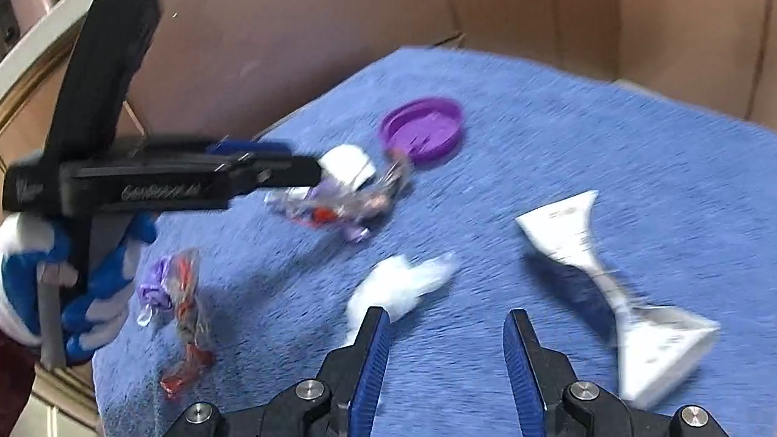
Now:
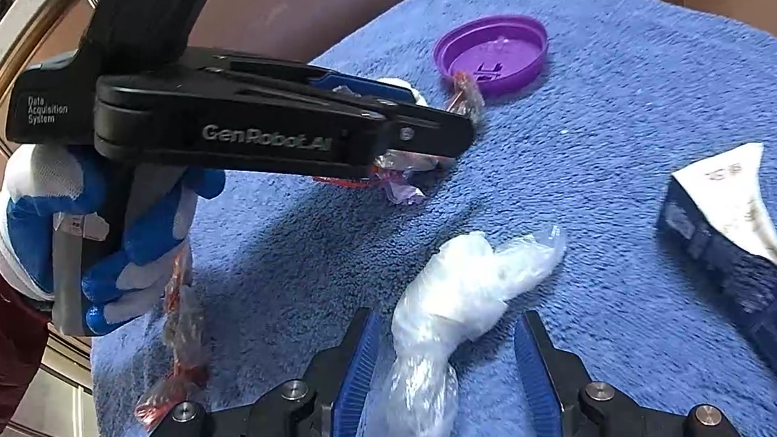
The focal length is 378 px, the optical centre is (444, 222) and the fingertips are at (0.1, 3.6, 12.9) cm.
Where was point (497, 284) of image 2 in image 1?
[411, 287]
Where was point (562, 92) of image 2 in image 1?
[471, 159]
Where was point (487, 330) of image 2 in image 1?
[402, 316]
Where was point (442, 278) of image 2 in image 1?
[375, 284]
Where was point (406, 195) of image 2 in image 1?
[357, 234]
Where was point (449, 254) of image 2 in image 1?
[381, 269]
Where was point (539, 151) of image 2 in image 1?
[449, 203]
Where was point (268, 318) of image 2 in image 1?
[259, 319]
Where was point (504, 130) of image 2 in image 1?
[427, 189]
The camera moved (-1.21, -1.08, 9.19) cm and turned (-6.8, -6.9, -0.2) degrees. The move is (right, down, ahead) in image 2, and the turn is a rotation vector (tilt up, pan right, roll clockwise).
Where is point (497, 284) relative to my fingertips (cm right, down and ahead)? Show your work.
Same point in image 1: (411, 287)
Lens distortion: small
Corrected for the turn = (411, 287) rotated by (6.8, 6.9, 0.2) degrees = (457, 241)
Disparity in y = 241 - 284 = -43 px
Pixels from centre = 241 - 222 = 19 px
Depth = (focal length × move down - pixels from centre × move ahead) / disparity = (378 × (-1.08) - 19 × 9.19) / (-43) = (-408.24 - 174.61) / (-43) = -582.85 / (-43) = 13.6 cm
Right of the camera = (x - centre x) × depth / focal length = (497 - 444) × 13.6 / 378 = 1.9 cm
Down from the camera = (y - centre y) × depth / focal length = (284 - 222) × 13.6 / 378 = 2.2 cm
From the fingertips = (right, down, depth) - fingertips = (1.9, 2.2, 13.6) - (0.1, 3.6, 12.9) = (1.8, -1.4, 0.7) cm
If I closed now, would that point be between the fingertips? maybe
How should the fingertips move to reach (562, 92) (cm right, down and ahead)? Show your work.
Same point in image 1: (471, 159)
Lens distortion: too large to triangulate
Estimated depth ≈ 22.0 cm
Right of the camera ≈ 7.4 cm
Down from the camera ≈ -8.2 cm
From the fingertips = (right, down, depth) - fingertips = (7.4, -8.2, 22.0) - (0.1, 3.6, 12.9) = (7.3, -11.8, 9.1) cm
If I closed now, would that point be between the fingertips? no
